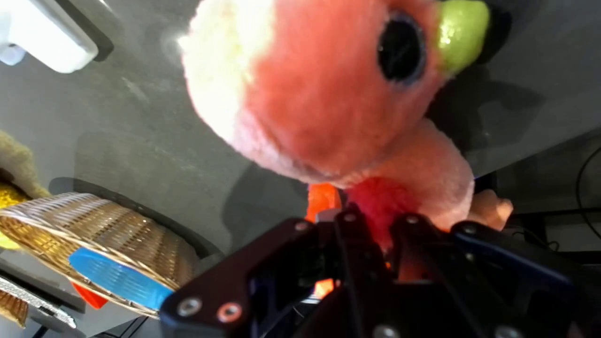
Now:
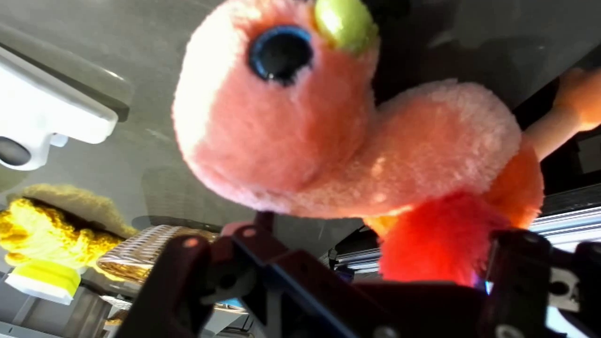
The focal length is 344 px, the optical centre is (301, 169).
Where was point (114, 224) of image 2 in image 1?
[25, 179]
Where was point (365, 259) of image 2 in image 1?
hidden
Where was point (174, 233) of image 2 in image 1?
[100, 205]
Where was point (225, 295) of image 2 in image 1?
on the gripper
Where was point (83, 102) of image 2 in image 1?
[64, 21]
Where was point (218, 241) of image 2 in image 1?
on the gripper
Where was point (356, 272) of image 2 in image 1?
hidden
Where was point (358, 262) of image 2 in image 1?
hidden
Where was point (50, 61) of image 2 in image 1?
out of view
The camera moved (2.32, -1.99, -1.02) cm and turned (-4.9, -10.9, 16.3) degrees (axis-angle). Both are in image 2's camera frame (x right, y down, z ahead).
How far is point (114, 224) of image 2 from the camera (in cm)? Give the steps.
Same point in image 1: (25, 179)
Lens distortion: small
With the camera's turn undone = (25, 179) rotated by (4.9, 10.9, -16.3) degrees = (128, 210)
Shift in x = 128 − 114 = 14 px
Pixels from centre = 128 − 301 = -173 px
Depth = (focal length × move right − pixels from centre × move ahead) / shift = (344 × 2.32 − (-173) × (-1.02)) / 14 = (798.08 − 176.46) / 14 = 621.62 / 14 = 44.4 cm
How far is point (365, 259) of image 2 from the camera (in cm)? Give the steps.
Same point in image 1: hidden, so can't triangulate
Depth ≈ 52.4 cm
